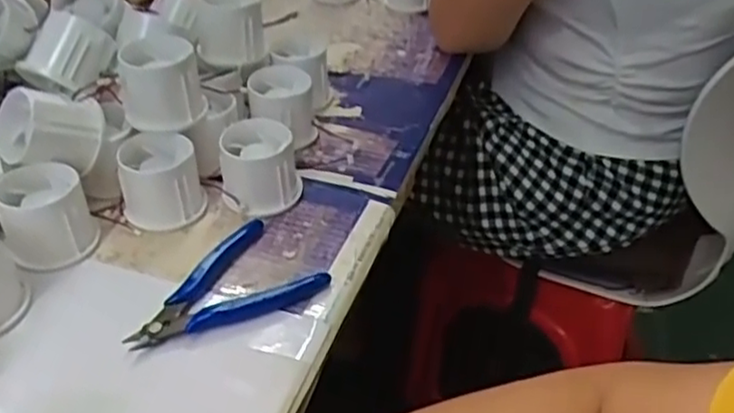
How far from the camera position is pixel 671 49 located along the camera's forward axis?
66.6 centimetres

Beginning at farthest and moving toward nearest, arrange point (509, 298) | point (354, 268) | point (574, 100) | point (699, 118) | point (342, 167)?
point (509, 298) → point (574, 100) → point (699, 118) → point (342, 167) → point (354, 268)

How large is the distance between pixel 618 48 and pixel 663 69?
0.163 ft

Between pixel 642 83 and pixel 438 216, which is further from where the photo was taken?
pixel 438 216

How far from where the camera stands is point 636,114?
71.5 centimetres

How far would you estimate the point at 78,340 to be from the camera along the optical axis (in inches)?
16.10

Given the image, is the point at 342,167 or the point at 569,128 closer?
the point at 342,167

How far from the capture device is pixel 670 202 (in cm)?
75.6

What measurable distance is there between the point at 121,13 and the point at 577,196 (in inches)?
19.17

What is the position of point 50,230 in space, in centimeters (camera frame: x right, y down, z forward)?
(-20.3, 1.5, 44.5)

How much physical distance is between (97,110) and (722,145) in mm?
585

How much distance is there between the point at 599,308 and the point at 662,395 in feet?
1.976

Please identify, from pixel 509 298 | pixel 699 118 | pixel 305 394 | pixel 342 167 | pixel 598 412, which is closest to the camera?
pixel 598 412

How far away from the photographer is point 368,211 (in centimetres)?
50.3

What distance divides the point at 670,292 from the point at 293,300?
531 mm

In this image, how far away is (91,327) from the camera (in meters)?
0.418

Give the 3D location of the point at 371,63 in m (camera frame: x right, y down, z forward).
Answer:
(0.005, -0.144, 0.700)

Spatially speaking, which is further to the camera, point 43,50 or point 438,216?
point 438,216

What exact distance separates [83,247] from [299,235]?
0.143 metres

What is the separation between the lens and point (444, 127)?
2.654 ft

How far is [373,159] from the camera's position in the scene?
561 millimetres

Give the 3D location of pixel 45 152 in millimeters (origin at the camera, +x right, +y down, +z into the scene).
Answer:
(-213, -36, 462)

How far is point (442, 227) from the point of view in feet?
2.666
